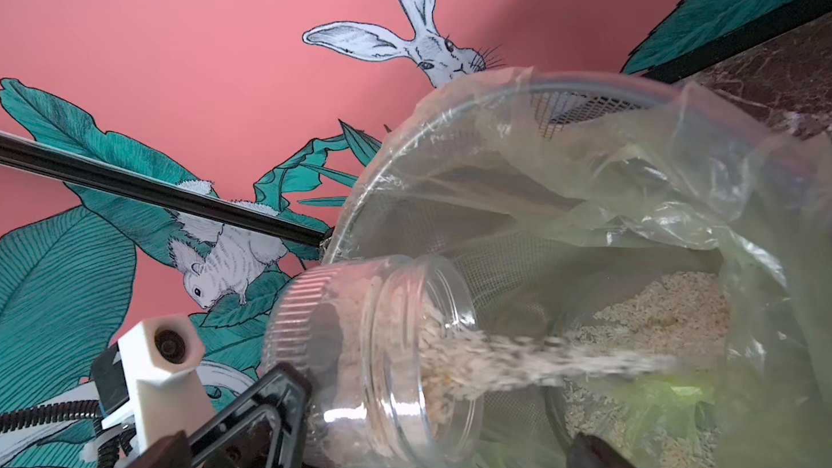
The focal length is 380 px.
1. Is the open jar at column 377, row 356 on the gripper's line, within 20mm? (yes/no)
Yes
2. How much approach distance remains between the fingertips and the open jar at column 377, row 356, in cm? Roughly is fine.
Around 4cm forward.
